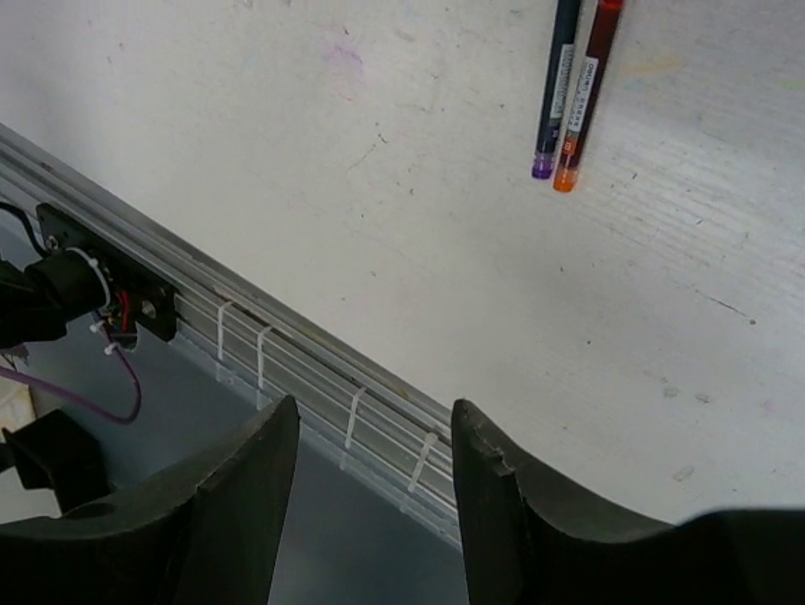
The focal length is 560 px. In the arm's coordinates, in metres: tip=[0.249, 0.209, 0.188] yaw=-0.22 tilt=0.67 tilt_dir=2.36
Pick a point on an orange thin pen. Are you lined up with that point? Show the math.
Orange thin pen: at (605, 24)
Going straight down, the gripper lands at: (581, 229)
Error right in the image ~ -0.003 m
Error up in the image ~ 0.088 m
Image right, in the arm's axes = (cos(yaw), sin(yaw)) = (cos(-0.22), sin(-0.22)) = (0.976, -0.218)
Image up, in the arm's axes = (-sin(yaw), cos(yaw)) = (0.218, 0.976)
Move = error right * image right + error up * image up = -0.003 * (0.976, -0.218) + 0.088 * (0.218, 0.976) = (0.016, 0.087) m
Target = tip + move = (0.249, 0.209) + (0.016, 0.087) = (0.265, 0.296) m
Distance to move = sqrt(0.016**2 + 0.087**2) = 0.088 m
Lined up (within 0.02 m)? 0.088 >= 0.02, so no
